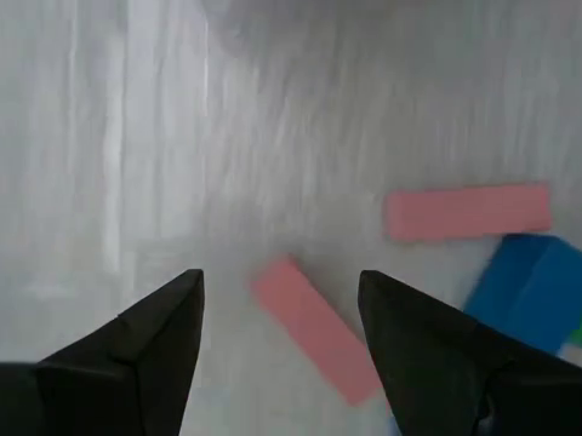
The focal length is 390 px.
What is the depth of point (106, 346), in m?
0.07
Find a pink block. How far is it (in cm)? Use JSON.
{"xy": [294, 302], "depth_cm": 18.4}
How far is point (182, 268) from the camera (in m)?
0.20
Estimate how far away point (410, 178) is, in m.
0.20
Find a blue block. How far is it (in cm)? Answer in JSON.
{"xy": [541, 280], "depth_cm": 16.8}
